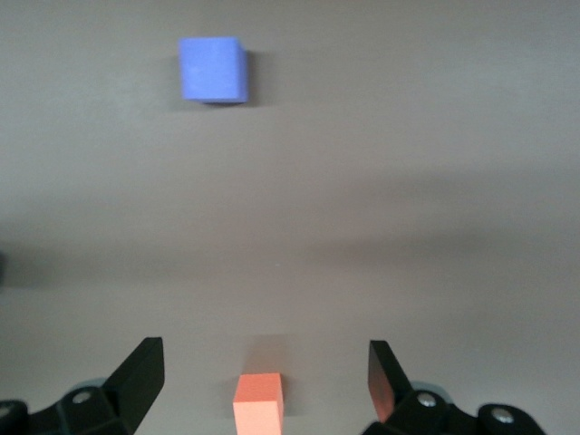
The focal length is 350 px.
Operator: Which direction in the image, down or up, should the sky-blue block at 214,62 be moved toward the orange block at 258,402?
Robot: down
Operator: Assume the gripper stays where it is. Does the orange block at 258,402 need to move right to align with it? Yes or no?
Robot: yes
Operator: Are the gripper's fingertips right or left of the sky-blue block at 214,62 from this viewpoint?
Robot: right
